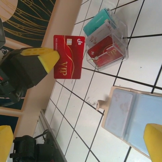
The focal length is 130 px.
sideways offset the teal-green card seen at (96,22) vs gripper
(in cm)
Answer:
Right 5.5cm
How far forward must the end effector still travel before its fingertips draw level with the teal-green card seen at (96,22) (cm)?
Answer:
Around 31.7cm
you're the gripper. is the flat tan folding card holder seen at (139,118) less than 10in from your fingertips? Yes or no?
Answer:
Yes
